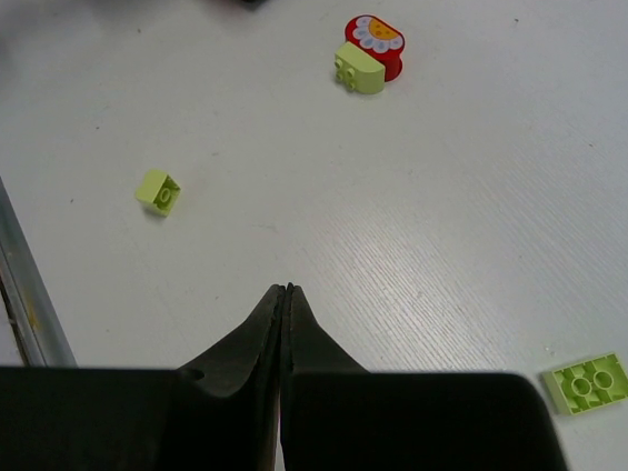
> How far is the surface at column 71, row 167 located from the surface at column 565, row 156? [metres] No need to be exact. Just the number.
0.48
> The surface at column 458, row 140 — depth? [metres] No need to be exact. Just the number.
0.41
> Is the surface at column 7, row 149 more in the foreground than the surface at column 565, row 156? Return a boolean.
false
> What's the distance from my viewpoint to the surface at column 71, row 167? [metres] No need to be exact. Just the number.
0.45
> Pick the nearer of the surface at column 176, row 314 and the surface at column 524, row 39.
surface at column 176, row 314
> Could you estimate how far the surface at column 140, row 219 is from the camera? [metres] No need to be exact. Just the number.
0.41
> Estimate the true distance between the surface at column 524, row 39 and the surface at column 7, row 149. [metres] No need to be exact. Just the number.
0.55
